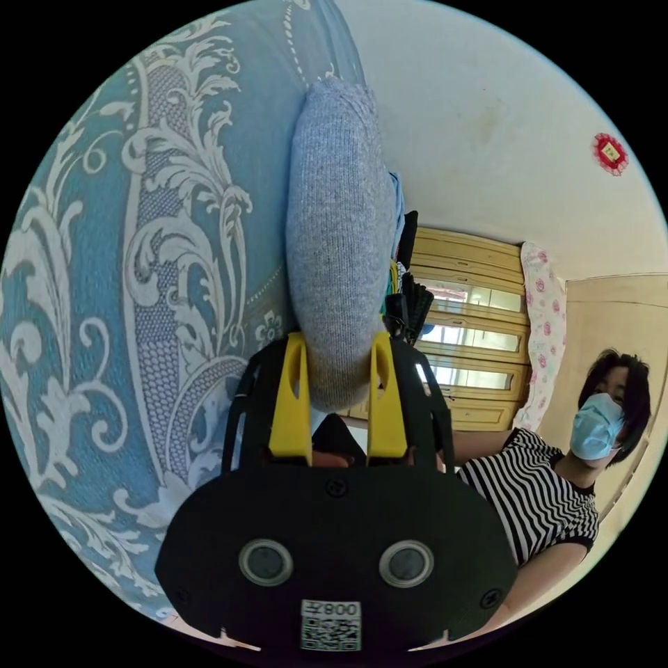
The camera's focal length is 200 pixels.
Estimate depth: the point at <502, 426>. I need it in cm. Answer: Around 132.3 centimeters.
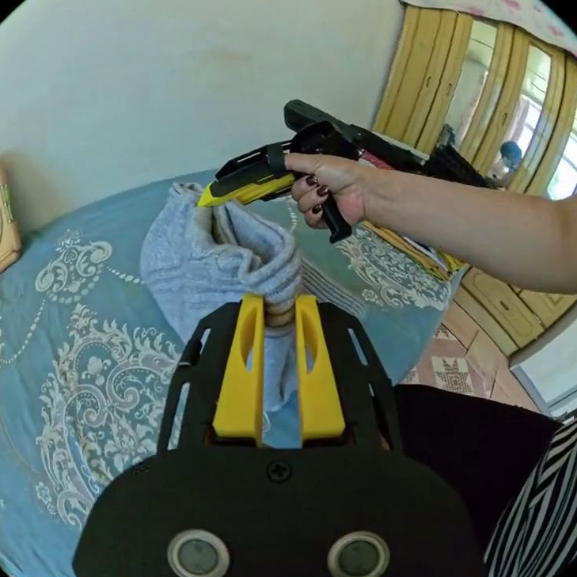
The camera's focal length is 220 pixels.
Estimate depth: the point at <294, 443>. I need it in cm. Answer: Around 23.7 centimeters.
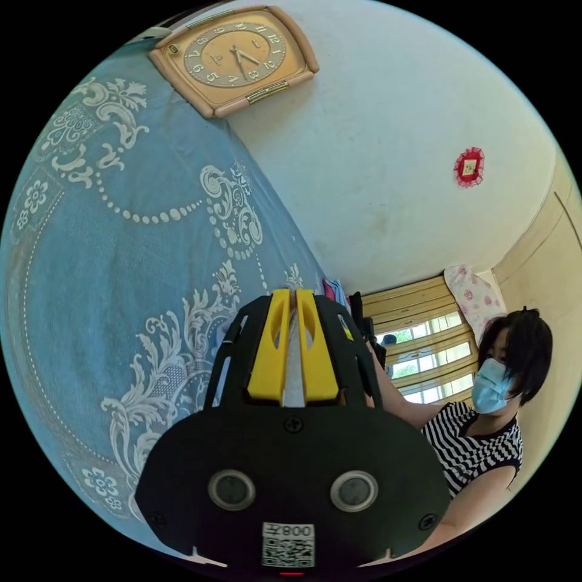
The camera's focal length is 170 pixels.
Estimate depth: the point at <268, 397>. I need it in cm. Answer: Around 6.1 centimeters.
